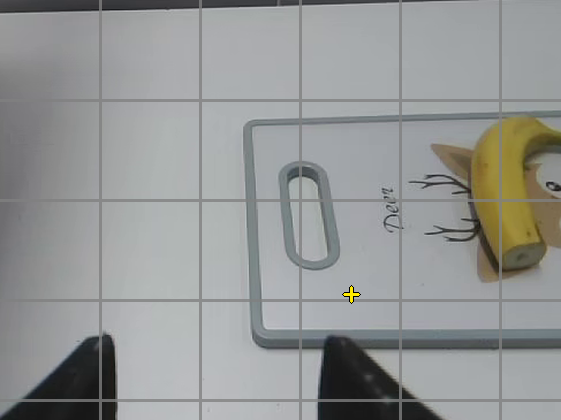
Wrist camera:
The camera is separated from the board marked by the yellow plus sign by 40.1 centimeters.
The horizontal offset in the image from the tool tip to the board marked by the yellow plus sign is 9.9 centimeters right.
